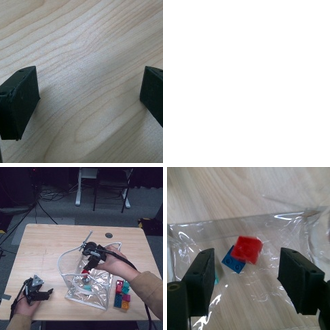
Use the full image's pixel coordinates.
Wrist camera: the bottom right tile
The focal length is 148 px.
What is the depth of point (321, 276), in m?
0.068
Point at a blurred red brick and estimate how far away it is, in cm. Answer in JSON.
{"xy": [247, 248], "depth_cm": 20.9}
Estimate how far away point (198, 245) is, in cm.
24.3
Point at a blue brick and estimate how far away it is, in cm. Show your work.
Position in the image: (233, 262)
Edges: (227, 253), (244, 265)
Apparent size = sqrt((244 - 227)^2 + (265 - 253)^2) = 21 px
Actual size: about 3.1 cm
Distance from the camera = focal length * actual size / apparent size = 148 * 3.1 / 21 = 21.8 cm
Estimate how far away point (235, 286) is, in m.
0.245
